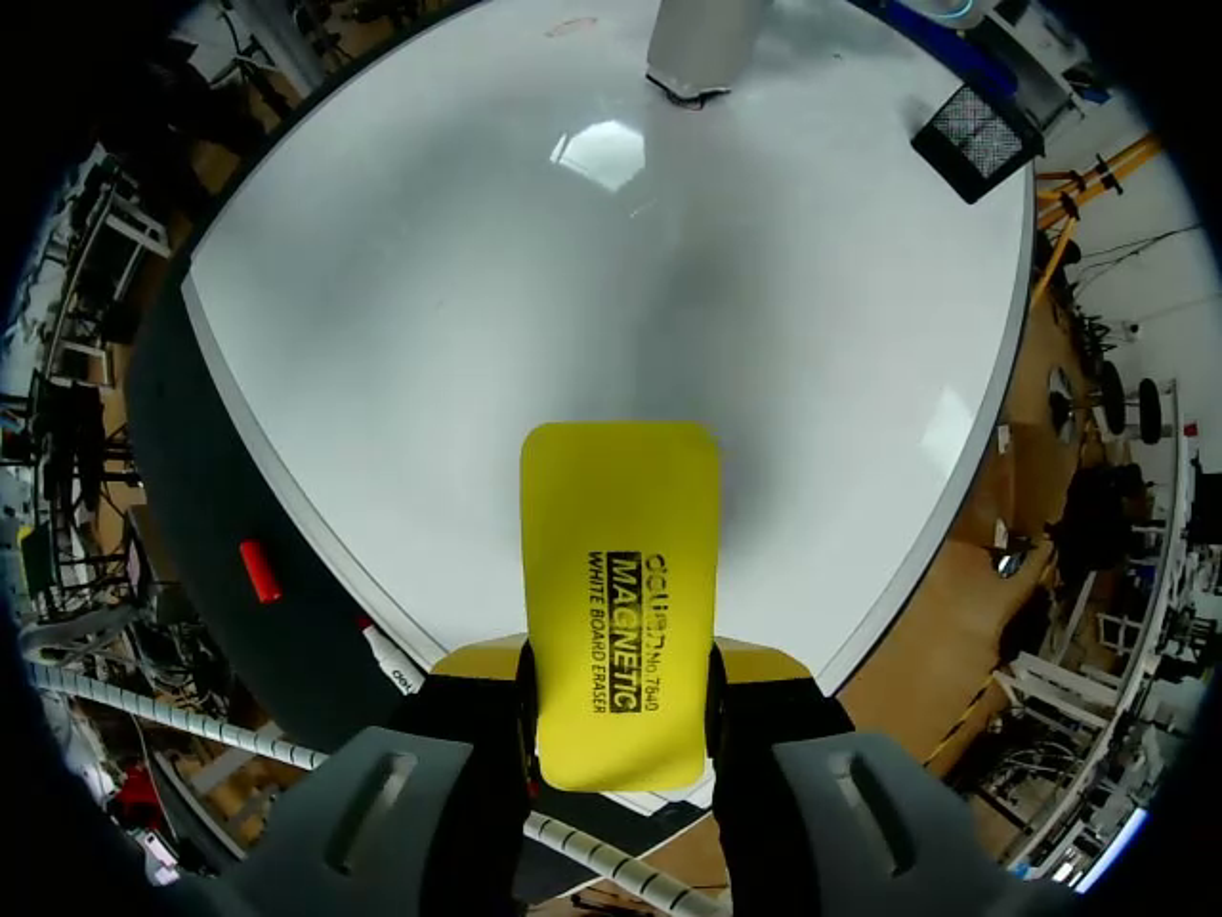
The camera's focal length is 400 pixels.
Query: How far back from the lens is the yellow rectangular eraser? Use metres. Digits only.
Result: 0.091
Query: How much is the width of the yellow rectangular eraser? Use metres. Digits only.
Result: 0.043
